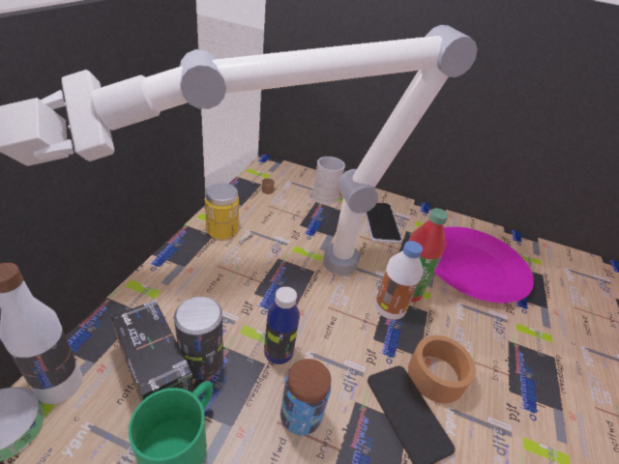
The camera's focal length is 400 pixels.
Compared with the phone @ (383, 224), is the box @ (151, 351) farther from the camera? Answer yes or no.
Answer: No
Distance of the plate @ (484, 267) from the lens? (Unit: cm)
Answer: 89.3
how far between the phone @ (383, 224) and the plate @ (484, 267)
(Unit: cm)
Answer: 24.4
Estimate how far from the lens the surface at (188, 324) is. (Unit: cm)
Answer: 53.9
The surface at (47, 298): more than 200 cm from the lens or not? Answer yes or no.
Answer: No
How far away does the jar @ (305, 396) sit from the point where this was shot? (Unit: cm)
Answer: 49.9
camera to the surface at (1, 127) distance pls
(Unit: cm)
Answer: 49.6
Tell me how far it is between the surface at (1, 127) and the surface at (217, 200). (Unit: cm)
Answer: 36.3
